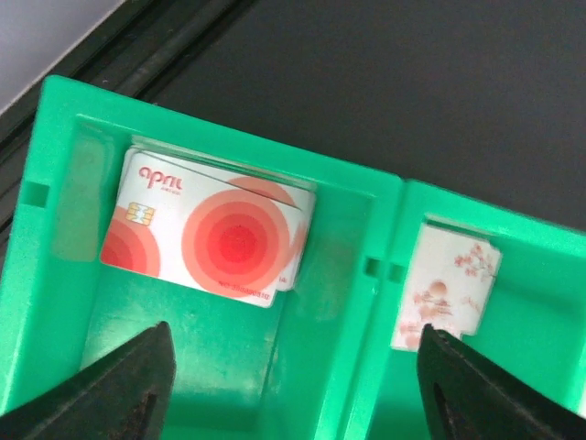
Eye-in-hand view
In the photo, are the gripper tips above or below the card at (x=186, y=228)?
below

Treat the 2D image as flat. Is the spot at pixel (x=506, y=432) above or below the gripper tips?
below

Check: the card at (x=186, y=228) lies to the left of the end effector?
yes

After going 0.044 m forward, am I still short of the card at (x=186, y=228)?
yes

